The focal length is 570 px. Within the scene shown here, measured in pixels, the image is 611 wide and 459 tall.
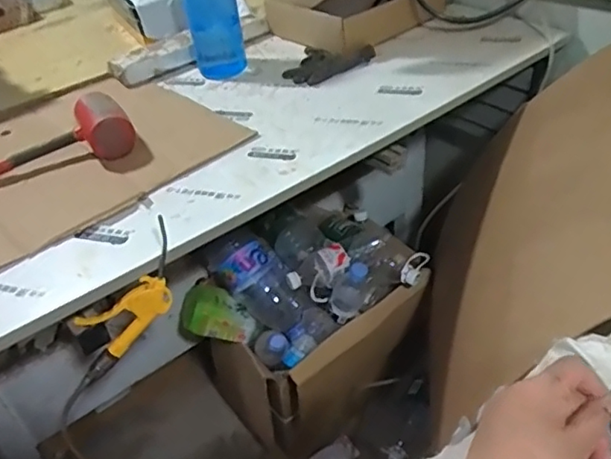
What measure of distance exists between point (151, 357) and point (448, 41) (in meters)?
0.981

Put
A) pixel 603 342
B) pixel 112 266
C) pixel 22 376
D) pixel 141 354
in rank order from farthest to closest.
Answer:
pixel 141 354, pixel 22 376, pixel 112 266, pixel 603 342

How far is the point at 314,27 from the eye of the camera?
1216 mm

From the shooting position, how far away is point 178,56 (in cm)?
124.9

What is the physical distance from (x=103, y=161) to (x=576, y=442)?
841 millimetres

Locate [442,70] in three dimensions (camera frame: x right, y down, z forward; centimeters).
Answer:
(27.3, -31.6, 114.9)

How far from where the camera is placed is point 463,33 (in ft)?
4.157

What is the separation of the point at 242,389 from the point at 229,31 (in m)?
0.829

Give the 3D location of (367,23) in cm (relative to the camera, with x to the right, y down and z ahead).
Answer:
(12.9, -42.6, 120.2)

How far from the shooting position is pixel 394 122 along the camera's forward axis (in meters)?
1.011

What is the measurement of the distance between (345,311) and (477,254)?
34.6 centimetres

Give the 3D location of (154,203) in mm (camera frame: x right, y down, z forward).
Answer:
(-230, -40, 880)

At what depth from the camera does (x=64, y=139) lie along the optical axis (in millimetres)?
1004

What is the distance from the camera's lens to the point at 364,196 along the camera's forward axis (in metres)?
1.578

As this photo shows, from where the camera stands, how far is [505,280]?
84.8cm

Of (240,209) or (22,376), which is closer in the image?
(240,209)

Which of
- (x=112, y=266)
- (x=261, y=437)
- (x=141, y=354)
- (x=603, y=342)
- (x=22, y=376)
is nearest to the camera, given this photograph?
(x=603, y=342)

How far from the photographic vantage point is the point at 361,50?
3.953ft

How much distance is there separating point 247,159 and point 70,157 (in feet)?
1.067

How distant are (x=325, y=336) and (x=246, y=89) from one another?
0.525 m

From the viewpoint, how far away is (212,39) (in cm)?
116.6

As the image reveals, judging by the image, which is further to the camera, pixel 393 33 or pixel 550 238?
pixel 393 33

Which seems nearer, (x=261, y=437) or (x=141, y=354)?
(x=141, y=354)
